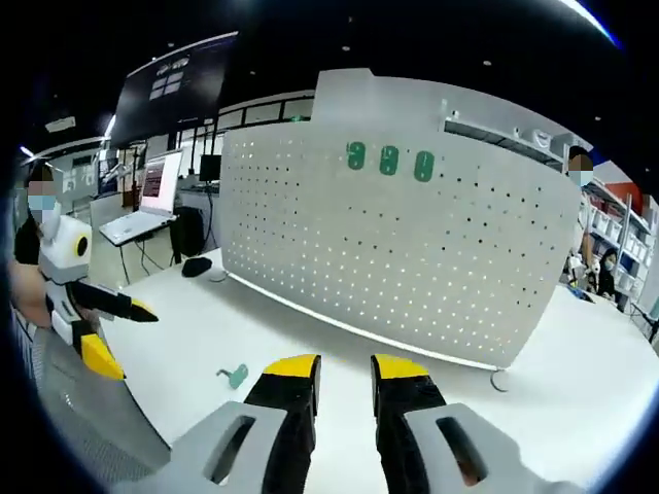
What depth would a depth sensor at the camera report for the spot at pixel (168,247)? Reply in plain English.

Somewhere near 2.292 meters.

What's farther from the viewpoint: the spot at pixel (335,379) or the spot at pixel (247,169)? Reply in plain English.

the spot at pixel (247,169)

Give me the direct distance from the spot at pixel (168,247) to the spot at pixel (463,336). Reply in plain English.

Roughly 3.286 meters.

distance camera the spot at pixel (521,197)
Reply in plain English.

0.221 meters or so.

Given the spot at pixel (341,385) and the spot at pixel (425,124), return the one closer to the camera. Reply in plain English.

The spot at pixel (341,385) is in front.

Estimate the true distance between the spot at pixel (521,197) and the spot at pixel (425,124). Reply in plain English.

The distance is about 2.647 meters.

So how far away from us is the spot at pixel (463,336) in this picture? Reply in plain English.

0.314 meters.

